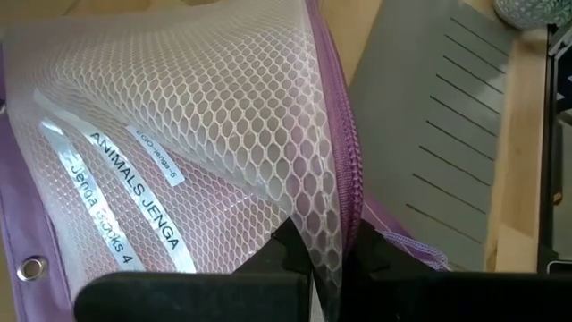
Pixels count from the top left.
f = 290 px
Measured from the camera, the spot at pixel (x=25, y=40) is 19.8 cm away.
Taking depth into account, the spot at pixel (x=201, y=258) and the spot at pixel (x=26, y=241) are 10.6 cm apart.
The image puts the spot at pixel (x=26, y=241) at a depth of 17.5 cm.
Looking at the spot at pixel (x=335, y=223) and the spot at pixel (x=17, y=281), what sits nearer the lens is the spot at pixel (x=335, y=223).
The spot at pixel (x=300, y=97) is at a depth of 9.4 cm.
Measured point to point, the spot at pixel (x=335, y=223) and the spot at pixel (x=25, y=40) are 25.1 cm apart.
The spot at pixel (x=201, y=258) lies at roughly 18.0 cm from the camera.
